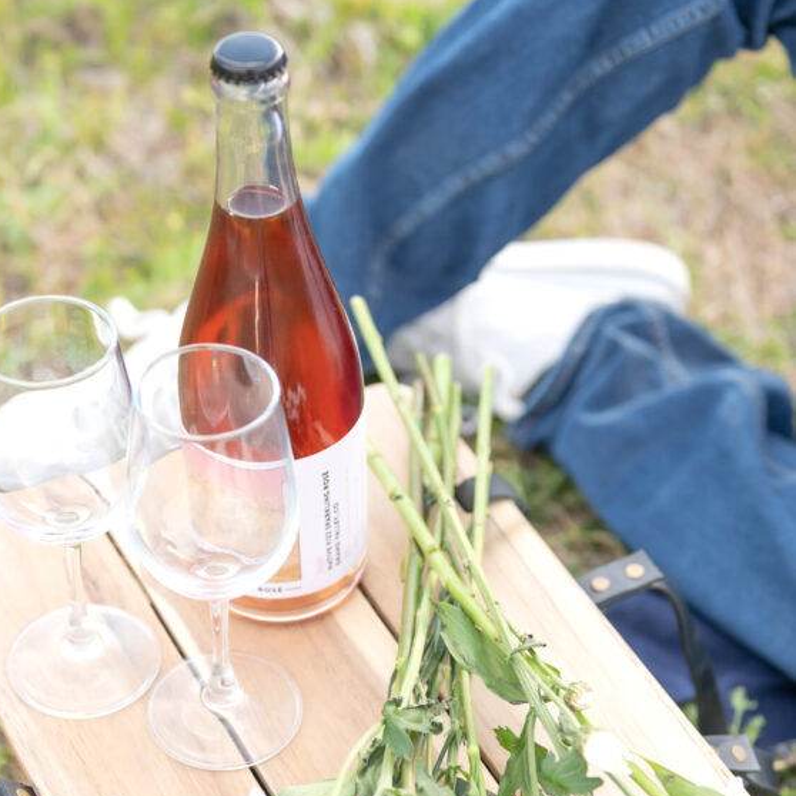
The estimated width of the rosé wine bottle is 8 cm.
